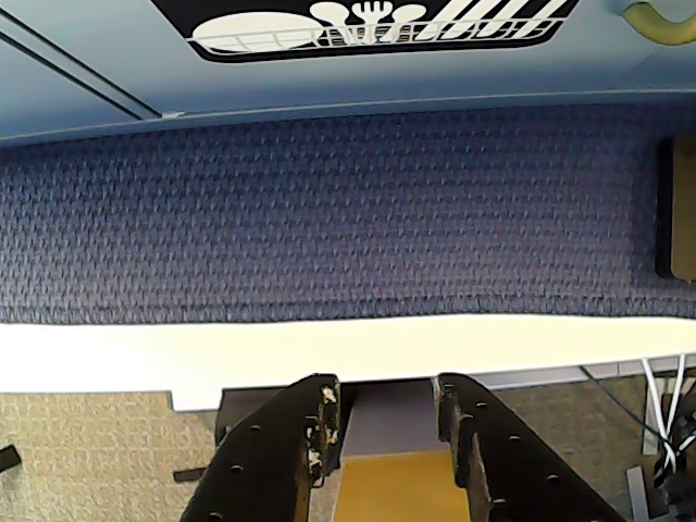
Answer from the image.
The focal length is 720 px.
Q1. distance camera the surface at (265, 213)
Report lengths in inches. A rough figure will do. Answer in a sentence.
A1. The distance from the camera to the surface at (265, 213) is 15in.

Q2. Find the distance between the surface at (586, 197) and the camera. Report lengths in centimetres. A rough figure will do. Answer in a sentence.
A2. The surface at (586, 197) appears at a camera distance of 37cm.

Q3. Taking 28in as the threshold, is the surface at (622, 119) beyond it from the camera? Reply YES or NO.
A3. NO.

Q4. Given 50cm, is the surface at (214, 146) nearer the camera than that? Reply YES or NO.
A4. YES.

